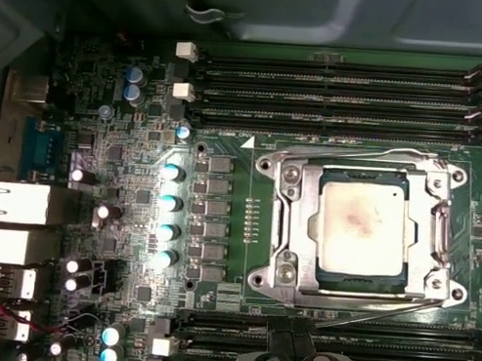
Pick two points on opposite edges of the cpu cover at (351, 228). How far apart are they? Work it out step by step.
True size ≈ 8.4 cm
Endpoints: (271, 227), (450, 230)
Size in the image = √((450 - 271)² + (230 - 227)²) = 179 px
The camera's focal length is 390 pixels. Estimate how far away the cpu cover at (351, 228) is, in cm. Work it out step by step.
Depth = focal length × true size / size in the image = 390 × 8.4 / 179 = 18.3 cm
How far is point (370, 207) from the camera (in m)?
0.179
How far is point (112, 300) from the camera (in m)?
0.184
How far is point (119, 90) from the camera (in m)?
0.196
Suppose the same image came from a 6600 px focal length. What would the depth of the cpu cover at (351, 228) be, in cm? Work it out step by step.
Depth = focal length × true size / size in the image = 6600 × 8.4 / 179 = 309.7 cm
